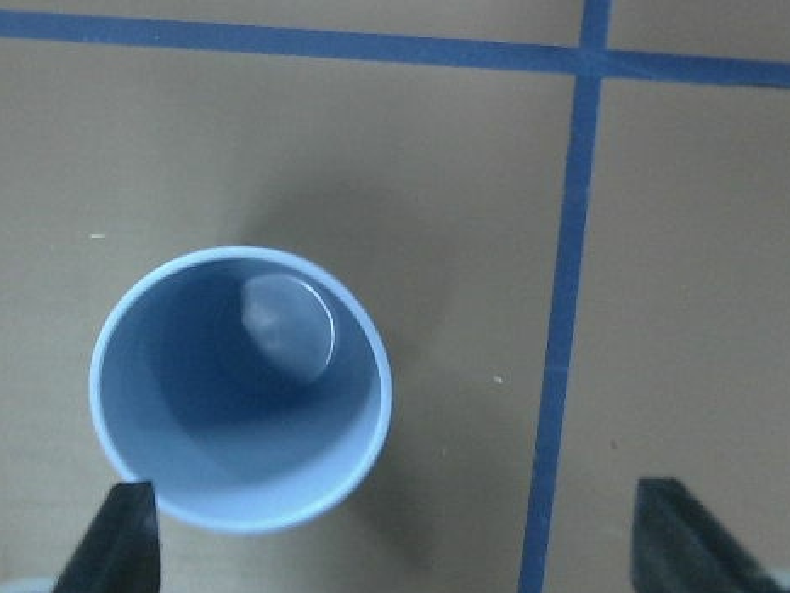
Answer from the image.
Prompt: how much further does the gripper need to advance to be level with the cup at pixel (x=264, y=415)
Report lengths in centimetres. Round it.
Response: 13

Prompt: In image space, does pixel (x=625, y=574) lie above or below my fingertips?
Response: below

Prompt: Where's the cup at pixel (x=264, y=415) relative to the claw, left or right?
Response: left

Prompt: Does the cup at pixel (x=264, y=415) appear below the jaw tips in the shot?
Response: no

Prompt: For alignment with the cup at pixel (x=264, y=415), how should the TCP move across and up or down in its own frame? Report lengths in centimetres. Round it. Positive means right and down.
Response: -4, 3

